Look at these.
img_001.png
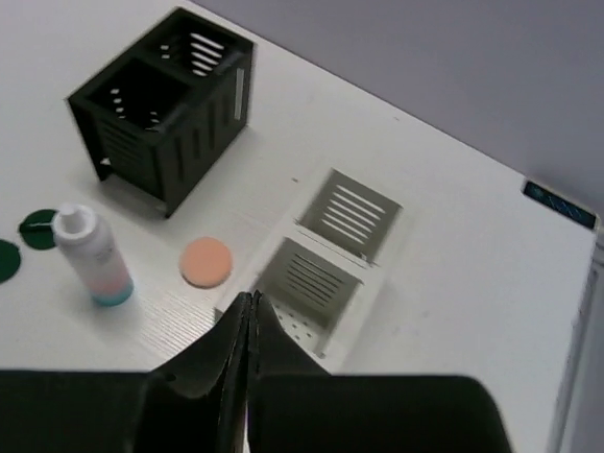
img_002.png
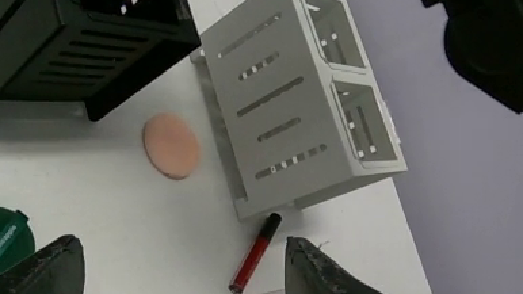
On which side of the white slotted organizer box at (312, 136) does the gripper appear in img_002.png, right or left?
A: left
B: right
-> A
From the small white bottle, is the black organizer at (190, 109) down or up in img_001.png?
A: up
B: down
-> A
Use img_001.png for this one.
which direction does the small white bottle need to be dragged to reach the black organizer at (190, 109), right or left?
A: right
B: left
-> A
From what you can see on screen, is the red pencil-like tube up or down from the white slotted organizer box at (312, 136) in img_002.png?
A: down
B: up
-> A
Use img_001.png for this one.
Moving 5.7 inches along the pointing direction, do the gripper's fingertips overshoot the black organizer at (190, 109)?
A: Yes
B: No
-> B
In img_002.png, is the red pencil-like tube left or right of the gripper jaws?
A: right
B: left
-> A
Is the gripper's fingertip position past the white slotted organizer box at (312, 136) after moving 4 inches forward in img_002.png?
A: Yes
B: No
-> B
